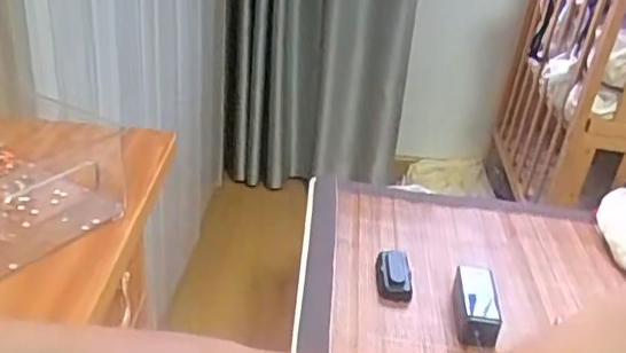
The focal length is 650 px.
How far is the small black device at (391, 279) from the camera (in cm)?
104.0
